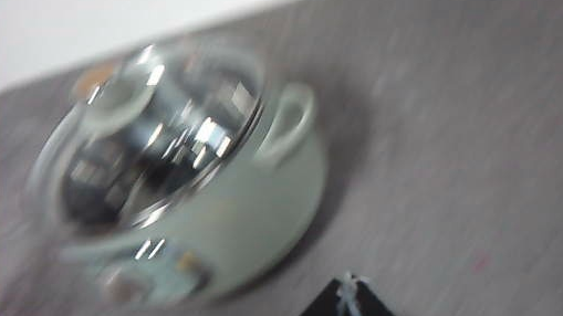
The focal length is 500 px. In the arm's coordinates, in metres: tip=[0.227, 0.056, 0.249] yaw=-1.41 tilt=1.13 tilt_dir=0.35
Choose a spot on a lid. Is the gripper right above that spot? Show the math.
Lid: at (147, 134)
Going straight down, the gripper lands: below the image
Gap right in the image ~ -0.266 m
Gap up in the image ~ 0.302 m
Image right, in the arm's axes = (cos(yaw), sin(yaw)) = (cos(-1.41), sin(-1.41)) = (0.160, -0.987)
Image up, in the arm's axes = (-sin(yaw), cos(yaw)) = (0.987, 0.160)
Move = gap right * image right + gap up * image up = -0.266 * (0.160, -0.987) + 0.302 * (0.987, 0.160) = (0.256, 0.311) m
Target = tip + move = (0.227, 0.056) + (0.256, 0.311) = (0.483, 0.367) m
Length of the move = sqrt(0.256**2 + 0.311**2) = 0.403 m
Lined up (within 0.02 m)? 0.403 >= 0.02, so no
